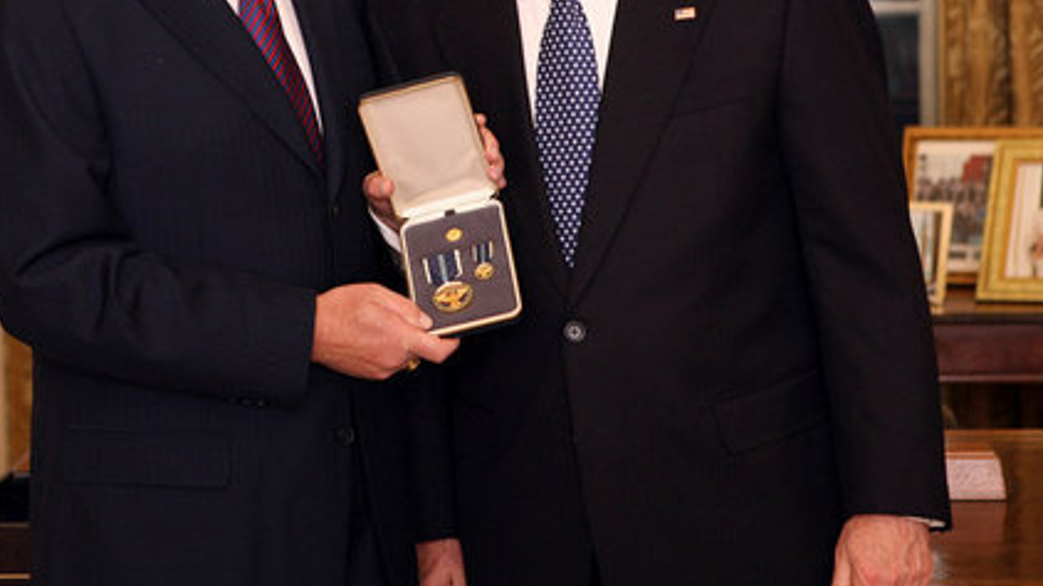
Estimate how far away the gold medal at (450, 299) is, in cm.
206.2
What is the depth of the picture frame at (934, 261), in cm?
426.6
